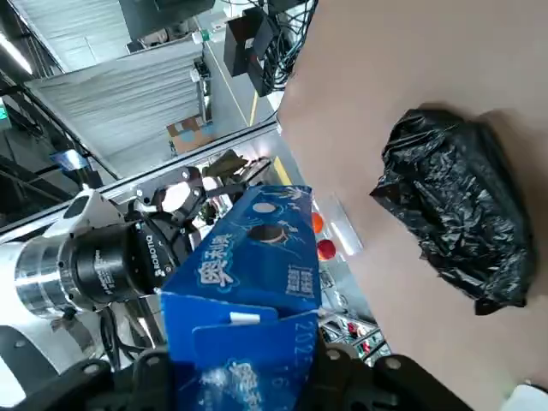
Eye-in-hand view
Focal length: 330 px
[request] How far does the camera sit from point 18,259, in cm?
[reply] Around 28.6 cm
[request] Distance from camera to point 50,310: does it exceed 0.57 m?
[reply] No
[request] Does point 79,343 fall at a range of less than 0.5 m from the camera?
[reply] Yes
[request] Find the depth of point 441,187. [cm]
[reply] Around 65.4 cm
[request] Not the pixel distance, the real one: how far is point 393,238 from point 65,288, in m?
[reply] Around 0.796 m
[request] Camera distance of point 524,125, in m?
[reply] Around 0.460 m
